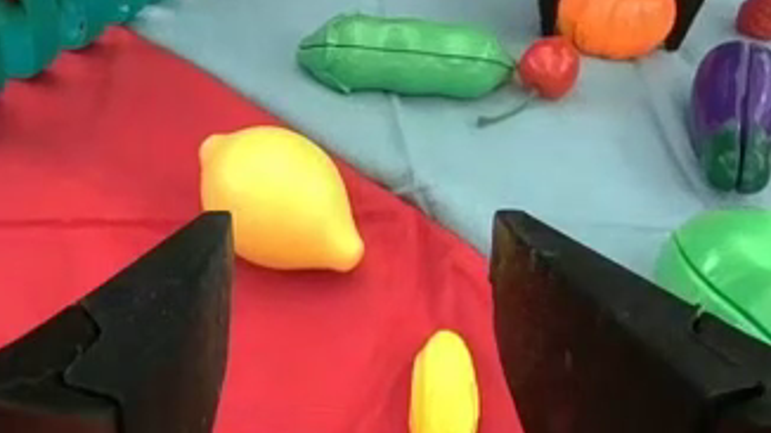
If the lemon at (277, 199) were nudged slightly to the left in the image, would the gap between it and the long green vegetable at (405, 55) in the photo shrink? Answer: no
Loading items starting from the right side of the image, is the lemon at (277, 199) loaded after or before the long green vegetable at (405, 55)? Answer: after
